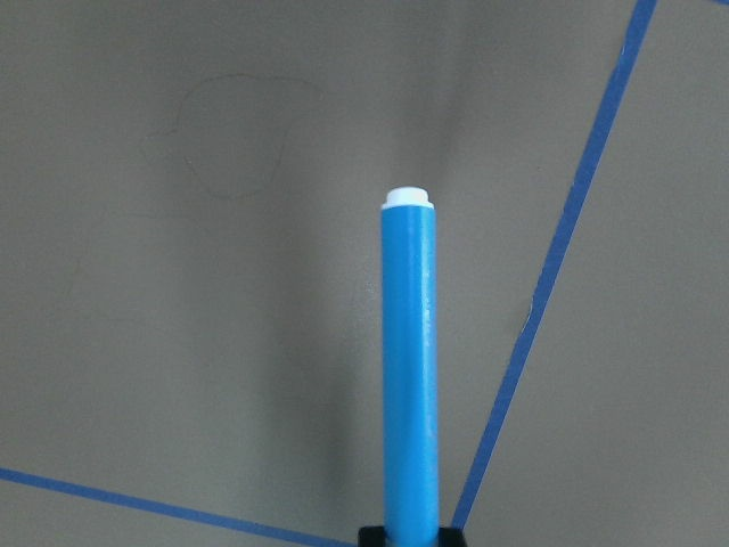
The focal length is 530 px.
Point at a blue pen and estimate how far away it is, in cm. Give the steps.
Location: (408, 213)
Opposite edges: (384, 367), (435, 366)
Span in pixels = sqrt((435 - 384)**2 + (367 - 366)**2) = 51 px
Actual span ~ 1.4 cm
Depth = focal length * actual span / span in pixels = 530 * 1.4 / 51 = 14.5 cm
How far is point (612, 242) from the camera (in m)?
0.310
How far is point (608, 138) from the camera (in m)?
0.291
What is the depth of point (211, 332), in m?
0.338
